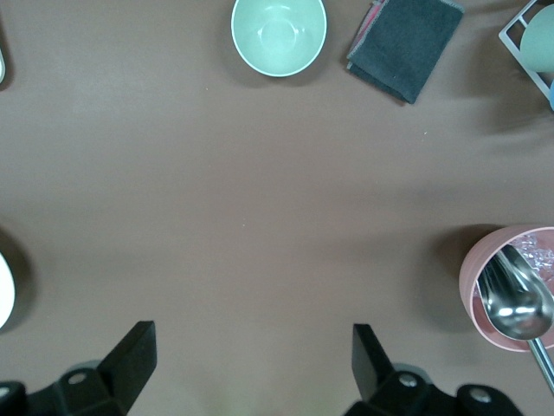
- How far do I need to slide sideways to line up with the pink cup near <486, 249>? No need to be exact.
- 32 cm right
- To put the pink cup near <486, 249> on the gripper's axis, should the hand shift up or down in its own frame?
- down
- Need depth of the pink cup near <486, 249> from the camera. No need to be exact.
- roughly 49 cm
